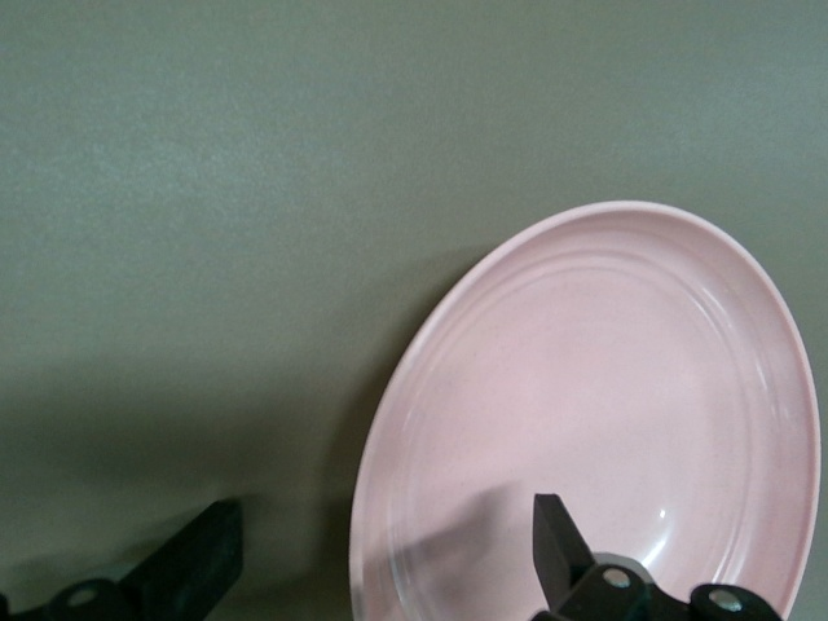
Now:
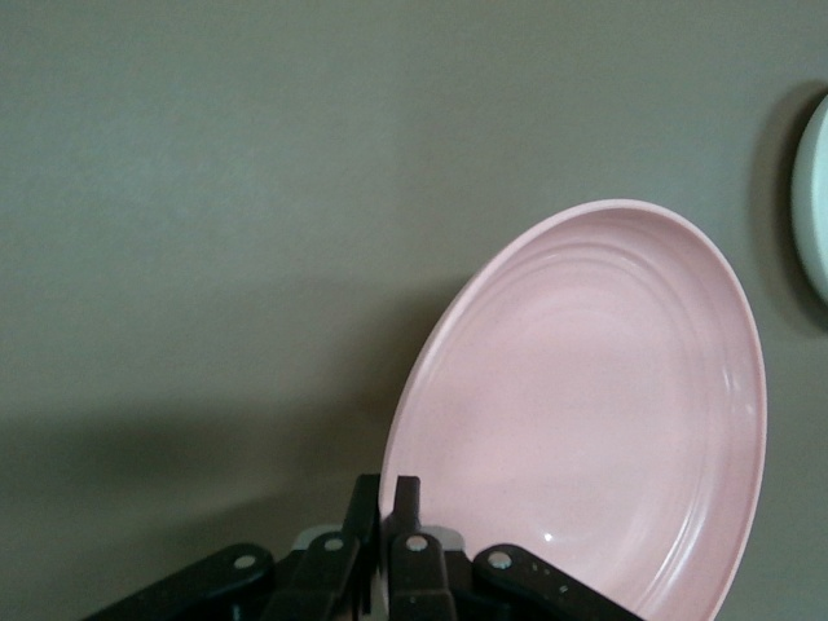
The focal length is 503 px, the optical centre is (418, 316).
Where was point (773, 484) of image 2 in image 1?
out of view
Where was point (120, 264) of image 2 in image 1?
[304, 161]
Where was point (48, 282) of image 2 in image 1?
[226, 190]
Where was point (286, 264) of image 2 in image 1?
[484, 150]
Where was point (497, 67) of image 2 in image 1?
out of view
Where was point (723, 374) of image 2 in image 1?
out of view
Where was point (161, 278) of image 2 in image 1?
[350, 176]
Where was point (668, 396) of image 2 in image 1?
out of view
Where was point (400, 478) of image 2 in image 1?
on the gripper
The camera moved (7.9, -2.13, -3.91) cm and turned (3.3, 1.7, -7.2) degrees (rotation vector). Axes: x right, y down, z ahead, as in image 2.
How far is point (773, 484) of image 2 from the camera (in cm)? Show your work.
In image 1: out of view, so can't triangulate
Estimated depth ≈ 35.5 cm
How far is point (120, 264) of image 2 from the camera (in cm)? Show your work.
In image 1: (304, 161)
Lens distortion: small
Without the rotation = (304, 161) rotated by (-3.3, -1.7, 7.2) degrees = (309, 177)
Parallax in x = 309 - 120 = 189 px
Pixels from centre = 309 - 418 = -109 px
Depth = (focal length · move right - pixels from centre · move ahead) / parallax = (503 · 7.9 - (-109) · (-3.91)) / 189 = (3973.7 - 426.19) / 189 = 3547.51 / 189 = 18.8 cm
